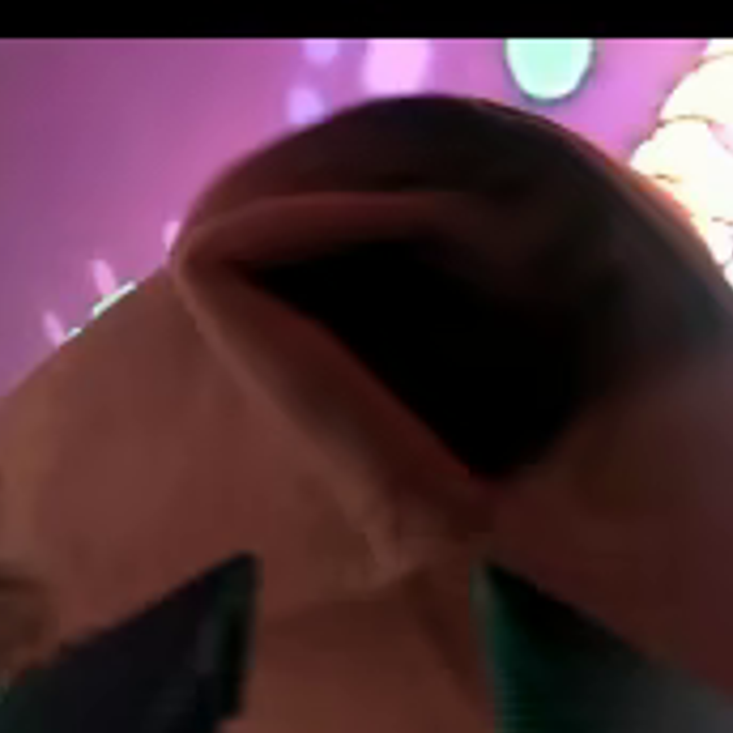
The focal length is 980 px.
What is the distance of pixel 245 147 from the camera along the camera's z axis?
1.060 feet

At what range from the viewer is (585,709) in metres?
0.12

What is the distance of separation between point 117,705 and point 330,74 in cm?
22.4

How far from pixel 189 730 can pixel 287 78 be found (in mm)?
221

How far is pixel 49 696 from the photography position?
0.10m

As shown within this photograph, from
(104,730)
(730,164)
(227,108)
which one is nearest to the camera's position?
(104,730)

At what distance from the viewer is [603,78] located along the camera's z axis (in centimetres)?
23.5

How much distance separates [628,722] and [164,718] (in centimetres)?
5.5

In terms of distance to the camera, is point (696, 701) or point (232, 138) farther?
point (232, 138)

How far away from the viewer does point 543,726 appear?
13.3 centimetres

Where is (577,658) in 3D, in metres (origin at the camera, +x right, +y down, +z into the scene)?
(0.027, 0.037, 0.123)

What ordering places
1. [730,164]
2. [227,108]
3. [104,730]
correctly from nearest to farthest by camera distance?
1. [104,730]
2. [730,164]
3. [227,108]

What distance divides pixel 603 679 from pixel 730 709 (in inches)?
0.57

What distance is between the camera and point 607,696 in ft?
0.37

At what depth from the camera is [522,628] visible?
14.2cm

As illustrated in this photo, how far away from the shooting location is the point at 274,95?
308 millimetres

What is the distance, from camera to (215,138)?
333 millimetres

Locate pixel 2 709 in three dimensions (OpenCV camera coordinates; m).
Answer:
(-0.039, 0.037, 0.102)

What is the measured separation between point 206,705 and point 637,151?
16.2 centimetres

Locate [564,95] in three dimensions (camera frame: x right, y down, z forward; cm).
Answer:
(4.7, -6.4, 24.2)

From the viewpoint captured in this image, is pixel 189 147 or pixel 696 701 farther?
pixel 189 147

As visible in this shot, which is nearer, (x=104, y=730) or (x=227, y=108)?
(x=104, y=730)
